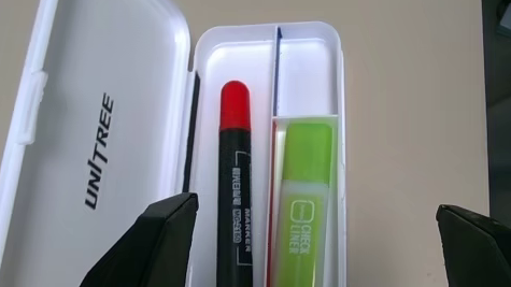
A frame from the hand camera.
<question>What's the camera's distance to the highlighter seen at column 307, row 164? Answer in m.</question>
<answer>Depth: 0.221 metres.</answer>
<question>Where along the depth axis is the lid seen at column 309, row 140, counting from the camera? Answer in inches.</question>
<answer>Around 8.9 inches.</answer>
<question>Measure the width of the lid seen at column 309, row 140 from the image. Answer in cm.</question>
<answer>Something like 2.5 centimetres.</answer>
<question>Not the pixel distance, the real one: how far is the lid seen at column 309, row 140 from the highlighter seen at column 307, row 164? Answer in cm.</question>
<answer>~1.4 centimetres</answer>
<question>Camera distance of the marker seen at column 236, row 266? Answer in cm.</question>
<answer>20.8 centimetres from the camera.</answer>
